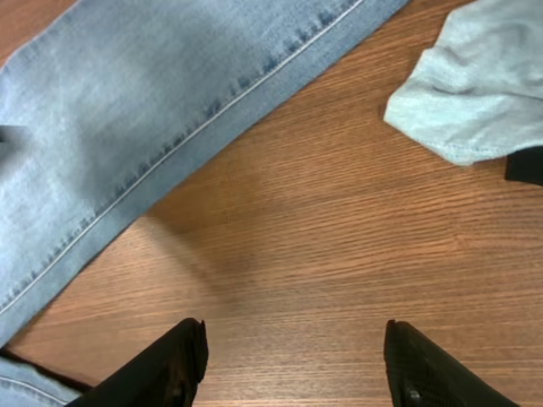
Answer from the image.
1. Panning which way, left or right, would be a mistake if you want the grey garment at column 503, row 94 centred in the shot?
left
2. If a pan meant to centre the jeans at column 148, row 77 went the wrong way, which edge of the view would the jeans at column 148, row 77 drift toward, right or left?
left
3. Suppose two grippers wait at opposite side edges of the image. Which one, left or right, has the shorter reach to the jeans at column 148, row 77?
left
